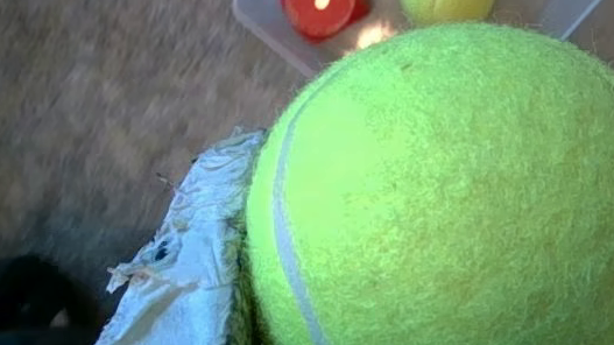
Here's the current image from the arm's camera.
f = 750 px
Camera distance of the spot at pixel (61, 155), in cm? -> 61.6 cm, roughly.
Which is at a greater distance from the camera, the spot at pixel (308, 11) or the spot at pixel (48, 141)? -> It would be the spot at pixel (48, 141).
depth from camera for the spot at pixel (56, 212)
In cm, please. -> I'd say 62.9 cm.
Can you measure the spot at pixel (196, 12) to the spot at pixel (56, 212), in cm? -> Looks like 20.0 cm.
What's the distance from my viewpoint to the spot at pixel (355, 19), in cm? -> Depth: 52.2 cm.
Tell me how far into the scene the spot at pixel (196, 12) sits, measured from the camera. In cm, please. -> The spot at pixel (196, 12) sits about 57.1 cm away.
If I'm looking through this camera, how far away is the spot at pixel (418, 0), in cm? -> I'd estimate 48.6 cm.
how far away is the spot at pixel (355, 19) from the spot at pixel (61, 155)
In cm, please. -> roughly 26.0 cm
